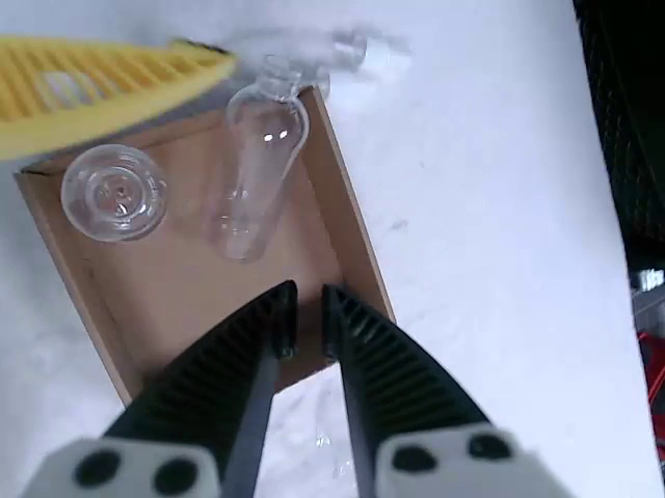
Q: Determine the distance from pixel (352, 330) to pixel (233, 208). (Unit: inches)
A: 7.8
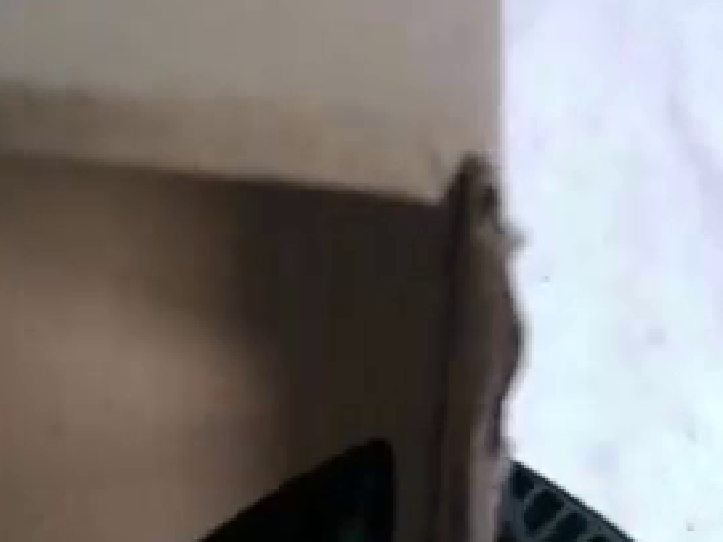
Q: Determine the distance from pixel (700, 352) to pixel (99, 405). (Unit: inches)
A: 2.8
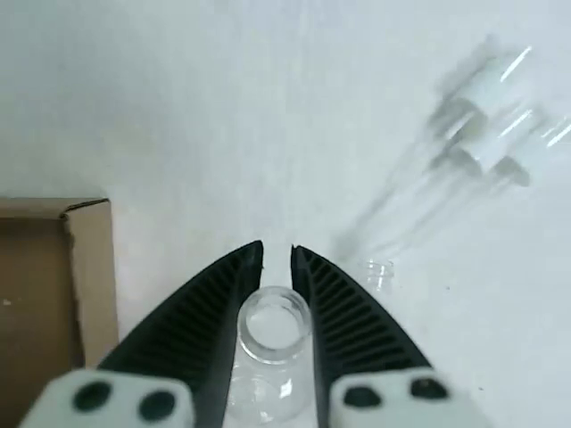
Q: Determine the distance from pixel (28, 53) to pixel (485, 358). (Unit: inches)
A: 11.9
